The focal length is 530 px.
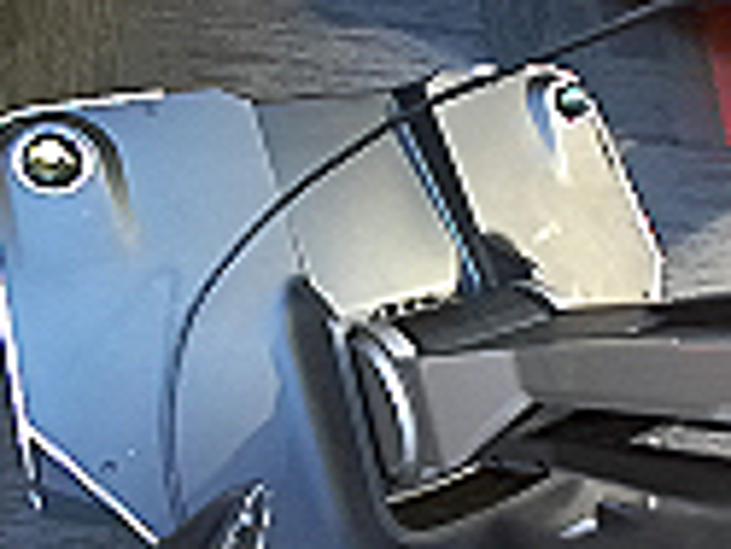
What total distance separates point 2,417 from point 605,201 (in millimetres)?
736

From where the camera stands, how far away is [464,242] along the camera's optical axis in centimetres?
54.7

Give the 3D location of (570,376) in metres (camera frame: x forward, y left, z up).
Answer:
(0.252, -0.095, -0.048)

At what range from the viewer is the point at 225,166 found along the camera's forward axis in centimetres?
44.6

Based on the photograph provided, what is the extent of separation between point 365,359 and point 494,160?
296 millimetres

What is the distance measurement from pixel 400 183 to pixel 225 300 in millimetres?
238

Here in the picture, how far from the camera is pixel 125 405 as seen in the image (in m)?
0.359

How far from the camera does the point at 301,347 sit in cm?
41.1

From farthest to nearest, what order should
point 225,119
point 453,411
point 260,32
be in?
point 260,32 → point 225,119 → point 453,411

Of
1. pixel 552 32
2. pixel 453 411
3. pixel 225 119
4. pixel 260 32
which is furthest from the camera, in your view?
pixel 552 32

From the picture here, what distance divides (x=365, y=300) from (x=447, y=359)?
0.177 metres

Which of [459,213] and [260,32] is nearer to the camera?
[459,213]

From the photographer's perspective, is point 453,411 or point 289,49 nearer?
point 453,411

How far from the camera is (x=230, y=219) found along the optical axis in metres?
0.433

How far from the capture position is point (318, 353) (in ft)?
1.324

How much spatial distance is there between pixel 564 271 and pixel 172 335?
1.302 ft

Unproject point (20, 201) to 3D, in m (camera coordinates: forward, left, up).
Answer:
(0.368, 0.254, 0.054)

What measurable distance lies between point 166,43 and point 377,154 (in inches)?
15.29

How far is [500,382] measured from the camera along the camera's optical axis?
0.289 m

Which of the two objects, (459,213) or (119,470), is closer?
(119,470)

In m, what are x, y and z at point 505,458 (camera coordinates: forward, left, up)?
(0.309, -0.081, -0.107)

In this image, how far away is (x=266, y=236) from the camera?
44.0 cm

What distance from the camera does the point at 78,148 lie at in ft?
1.259
